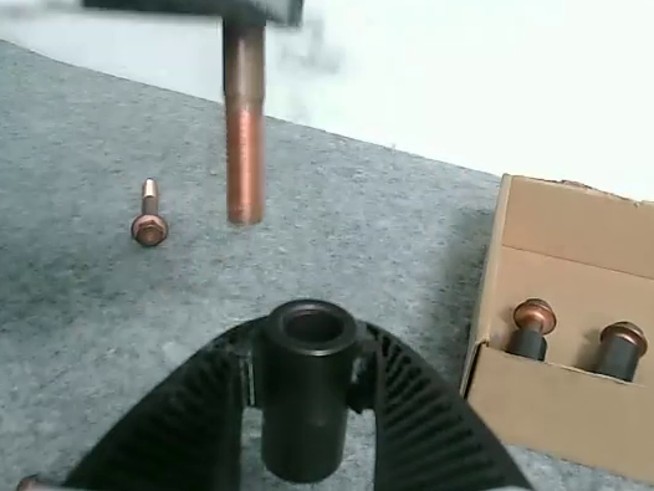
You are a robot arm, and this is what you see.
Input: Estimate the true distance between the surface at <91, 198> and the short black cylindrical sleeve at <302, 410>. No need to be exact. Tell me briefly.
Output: roughly 12 inches
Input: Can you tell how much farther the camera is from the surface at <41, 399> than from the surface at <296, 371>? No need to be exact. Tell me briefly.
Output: By about 5 inches.
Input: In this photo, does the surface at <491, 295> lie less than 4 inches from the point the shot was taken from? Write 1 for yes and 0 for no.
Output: 0
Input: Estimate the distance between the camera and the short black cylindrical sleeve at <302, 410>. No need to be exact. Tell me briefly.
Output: Looks like 5 inches.
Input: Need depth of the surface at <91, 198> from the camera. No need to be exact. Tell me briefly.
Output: About 15 inches from the camera.
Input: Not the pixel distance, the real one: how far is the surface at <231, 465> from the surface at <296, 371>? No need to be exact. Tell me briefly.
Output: Roughly 1 inch.
